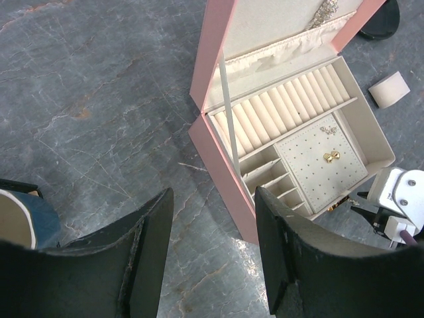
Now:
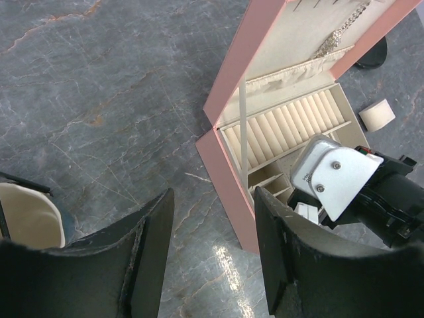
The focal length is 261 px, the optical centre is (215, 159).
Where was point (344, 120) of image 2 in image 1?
[350, 96]
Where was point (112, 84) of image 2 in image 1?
[97, 74]
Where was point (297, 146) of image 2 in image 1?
[296, 127]
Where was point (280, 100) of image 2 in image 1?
[276, 78]
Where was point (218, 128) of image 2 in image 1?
[206, 113]
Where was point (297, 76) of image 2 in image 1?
[292, 50]
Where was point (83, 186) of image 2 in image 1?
[72, 182]
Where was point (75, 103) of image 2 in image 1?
[60, 97]
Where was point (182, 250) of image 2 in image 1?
[179, 243]
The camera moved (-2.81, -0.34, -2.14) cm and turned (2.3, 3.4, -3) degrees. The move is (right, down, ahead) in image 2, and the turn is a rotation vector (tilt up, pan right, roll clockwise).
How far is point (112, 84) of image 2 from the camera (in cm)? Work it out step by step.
Match in image 1: (97, 74)
Lens distortion: small
Without the rotation = (97, 74) rotated by (-2.3, -3.4, 3) degrees = (84, 77)
Shift in x = 84 - 112 = -28 px
Pixels from centre = 84 - 215 = -131 px
Depth = (focal length * move right - pixels from centre * move ahead) / shift = (261 * (-2.81) - (-131) * (-2.14)) / (-28) = (-733.41 - 280.34) / (-28) = -1013.75 / (-28) = 36.2 cm
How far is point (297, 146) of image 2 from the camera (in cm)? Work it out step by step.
Match in image 1: (296, 127)
Lens distortion: small
Without the rotation = (296, 127) rotated by (-2.3, -3.4, 3) degrees = (280, 142)
Shift in x = 280 - 297 = -17 px
Pixels from centre = 280 - 215 = 65 px
Depth = (focal length * move right - pixels from centre * move ahead) / shift = (261 * (-2.81) - 65 * (-2.14)) / (-17) = (-733.41 - (-139.1)) / (-17) = -594.31 / (-17) = 35.0 cm
